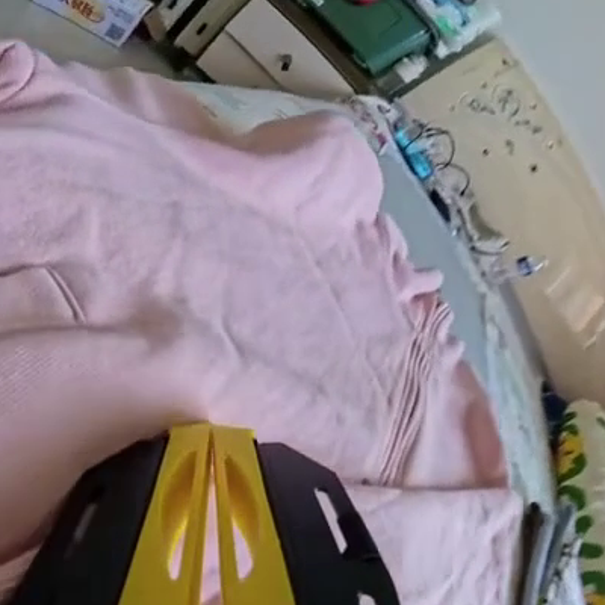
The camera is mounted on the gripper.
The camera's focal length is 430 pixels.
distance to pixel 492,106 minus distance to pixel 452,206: 0.9 ft
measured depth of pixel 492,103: 6.6 ft
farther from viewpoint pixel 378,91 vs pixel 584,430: Pixel 378,91
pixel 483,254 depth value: 6.0 ft
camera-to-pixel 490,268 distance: 6.1 ft
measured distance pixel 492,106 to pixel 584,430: 5.0 ft
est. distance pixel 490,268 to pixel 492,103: 2.8 ft
